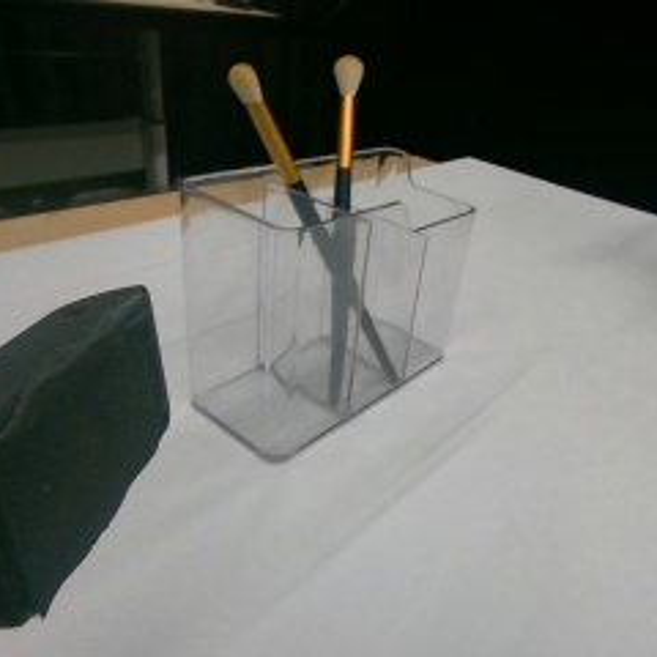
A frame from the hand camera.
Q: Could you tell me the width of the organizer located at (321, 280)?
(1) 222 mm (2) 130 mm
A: 2
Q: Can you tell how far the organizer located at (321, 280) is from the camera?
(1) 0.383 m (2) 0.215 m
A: 2
